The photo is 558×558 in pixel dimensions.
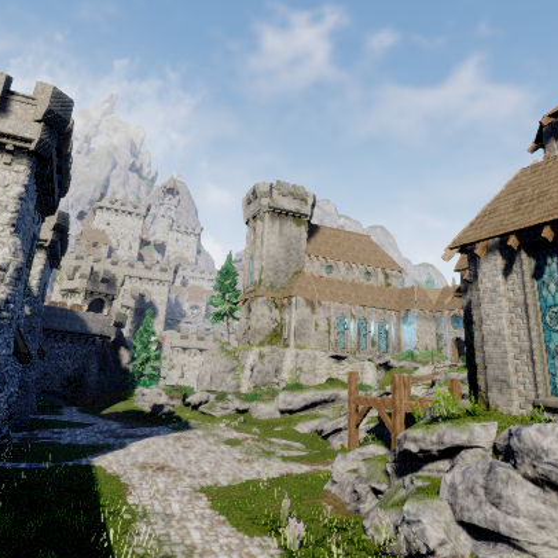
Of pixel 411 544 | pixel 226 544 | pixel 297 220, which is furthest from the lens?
pixel 297 220

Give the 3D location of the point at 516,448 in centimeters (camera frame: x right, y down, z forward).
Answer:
(599, 420, 1206)

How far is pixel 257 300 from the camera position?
52.9 meters

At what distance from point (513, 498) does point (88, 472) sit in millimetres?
17729

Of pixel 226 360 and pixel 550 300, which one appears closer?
pixel 550 300

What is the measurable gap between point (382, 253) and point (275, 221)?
17477 mm

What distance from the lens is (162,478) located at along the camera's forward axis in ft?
67.3

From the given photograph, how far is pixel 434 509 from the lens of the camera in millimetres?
12890

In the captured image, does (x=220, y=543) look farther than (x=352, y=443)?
No

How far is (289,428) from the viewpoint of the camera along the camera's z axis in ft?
122

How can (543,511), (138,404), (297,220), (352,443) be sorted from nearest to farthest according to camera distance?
1. (543,511)
2. (352,443)
3. (138,404)
4. (297,220)

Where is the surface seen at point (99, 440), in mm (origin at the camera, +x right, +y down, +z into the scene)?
(-11837, 10402, 30329)

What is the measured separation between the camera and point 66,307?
56670 mm

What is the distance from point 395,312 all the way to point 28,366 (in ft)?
132

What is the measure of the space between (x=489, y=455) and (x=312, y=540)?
5921 mm

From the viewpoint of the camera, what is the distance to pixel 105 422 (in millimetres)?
38896

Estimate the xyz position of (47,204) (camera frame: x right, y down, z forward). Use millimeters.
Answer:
(-13794, -4509, 25380)

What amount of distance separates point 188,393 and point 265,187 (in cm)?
2559

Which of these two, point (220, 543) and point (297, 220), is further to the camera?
point (297, 220)

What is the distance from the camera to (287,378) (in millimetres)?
48147

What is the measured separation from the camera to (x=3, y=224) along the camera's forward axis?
18.4 meters

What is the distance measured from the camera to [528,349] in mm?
14962

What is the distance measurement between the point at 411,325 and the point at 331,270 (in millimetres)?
11663
